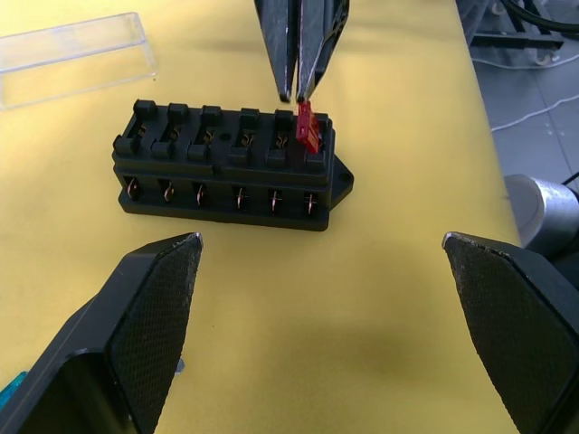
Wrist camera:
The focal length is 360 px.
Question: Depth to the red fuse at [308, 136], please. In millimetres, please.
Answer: The red fuse at [308, 136] sits about 139 mm away.

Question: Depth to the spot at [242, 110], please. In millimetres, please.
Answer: The spot at [242, 110] sits about 157 mm away.

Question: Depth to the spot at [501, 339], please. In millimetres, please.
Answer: The spot at [501, 339] sits about 76 mm away.

